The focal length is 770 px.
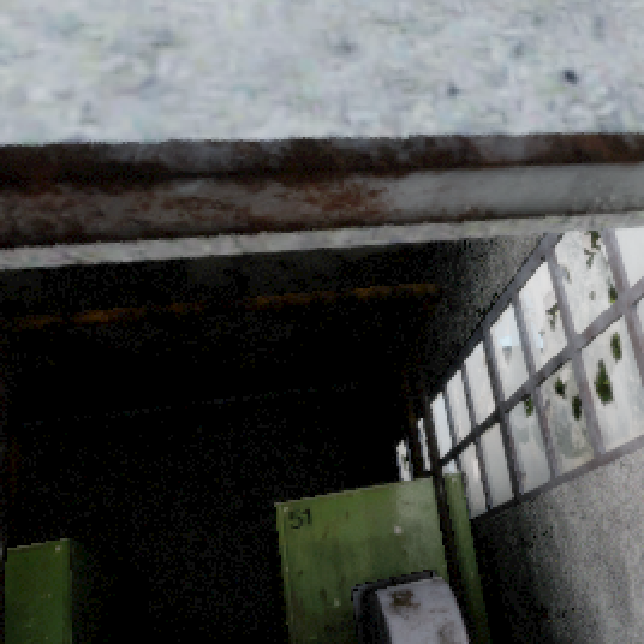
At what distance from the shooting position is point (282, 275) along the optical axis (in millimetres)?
12703

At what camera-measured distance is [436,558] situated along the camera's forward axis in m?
8.34

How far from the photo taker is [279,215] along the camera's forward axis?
651 millimetres

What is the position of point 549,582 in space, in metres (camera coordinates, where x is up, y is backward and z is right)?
(-3.05, -8.75, 2.69)

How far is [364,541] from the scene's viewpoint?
838cm

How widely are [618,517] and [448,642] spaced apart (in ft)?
6.18

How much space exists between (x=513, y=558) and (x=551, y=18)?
10202mm

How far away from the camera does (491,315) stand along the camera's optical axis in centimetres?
1003

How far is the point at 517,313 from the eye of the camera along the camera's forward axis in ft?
29.6

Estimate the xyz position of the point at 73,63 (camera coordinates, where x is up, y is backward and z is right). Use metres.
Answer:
(0.19, -0.61, -0.17)

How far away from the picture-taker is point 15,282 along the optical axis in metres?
11.9

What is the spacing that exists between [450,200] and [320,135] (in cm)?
13

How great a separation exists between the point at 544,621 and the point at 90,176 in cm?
967

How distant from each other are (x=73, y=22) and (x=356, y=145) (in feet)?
0.74

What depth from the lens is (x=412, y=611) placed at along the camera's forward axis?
6952 mm

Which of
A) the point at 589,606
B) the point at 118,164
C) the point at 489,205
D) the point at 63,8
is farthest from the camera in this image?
the point at 589,606

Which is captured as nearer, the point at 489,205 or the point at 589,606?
the point at 489,205

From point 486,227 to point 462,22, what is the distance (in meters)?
0.21

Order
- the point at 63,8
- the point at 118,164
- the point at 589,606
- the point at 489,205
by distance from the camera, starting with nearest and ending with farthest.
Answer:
1. the point at 118,164
2. the point at 63,8
3. the point at 489,205
4. the point at 589,606

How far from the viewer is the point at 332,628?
26.5 feet

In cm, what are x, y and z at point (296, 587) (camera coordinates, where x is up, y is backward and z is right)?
(-268, -820, -16)

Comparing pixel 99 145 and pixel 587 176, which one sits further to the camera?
pixel 587 176
